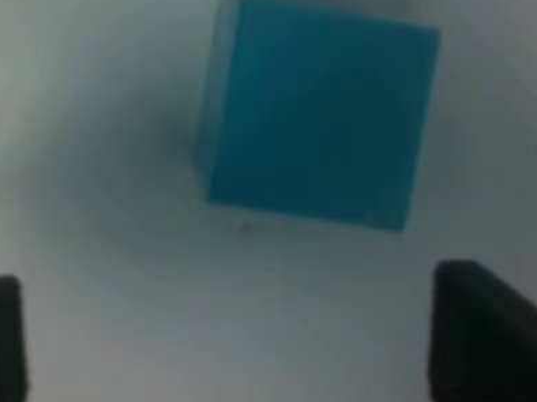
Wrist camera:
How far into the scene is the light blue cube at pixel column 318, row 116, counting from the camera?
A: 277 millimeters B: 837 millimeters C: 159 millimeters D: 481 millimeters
C
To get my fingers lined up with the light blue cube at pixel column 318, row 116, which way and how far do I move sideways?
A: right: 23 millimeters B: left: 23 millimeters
A
